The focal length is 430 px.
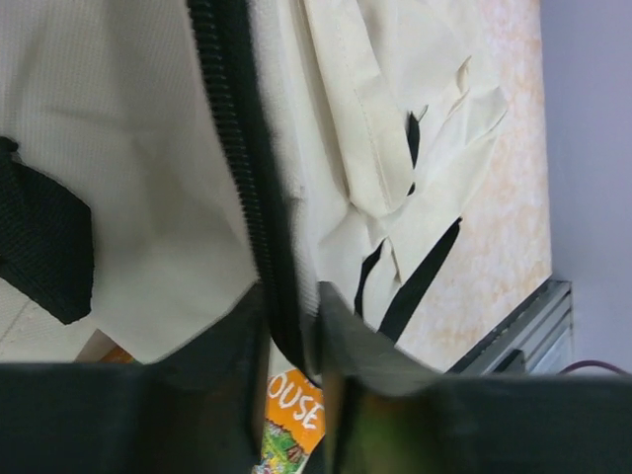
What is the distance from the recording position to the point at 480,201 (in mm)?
466

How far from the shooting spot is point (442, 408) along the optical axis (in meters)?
0.040

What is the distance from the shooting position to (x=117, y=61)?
155 millimetres

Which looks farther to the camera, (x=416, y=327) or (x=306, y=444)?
(x=416, y=327)

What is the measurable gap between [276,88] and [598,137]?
666 mm

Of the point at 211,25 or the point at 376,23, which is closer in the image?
the point at 211,25

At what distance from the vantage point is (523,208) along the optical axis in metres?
0.555

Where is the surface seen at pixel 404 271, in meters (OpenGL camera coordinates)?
(0.063, -0.025, -0.313)

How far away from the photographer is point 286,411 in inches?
9.83

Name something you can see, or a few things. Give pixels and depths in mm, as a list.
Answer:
- bag (134, 147): 165 mm

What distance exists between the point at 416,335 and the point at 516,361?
0.234 m

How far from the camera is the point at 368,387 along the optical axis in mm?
62

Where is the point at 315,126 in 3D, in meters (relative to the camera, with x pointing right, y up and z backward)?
(-0.001, 0.060, -0.233)

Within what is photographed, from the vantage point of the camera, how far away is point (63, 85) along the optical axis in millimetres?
145

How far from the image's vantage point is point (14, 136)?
0.138 meters

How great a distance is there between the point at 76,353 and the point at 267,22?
0.144 m

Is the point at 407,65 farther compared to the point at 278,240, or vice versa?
the point at 407,65

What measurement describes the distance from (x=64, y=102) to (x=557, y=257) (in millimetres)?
732
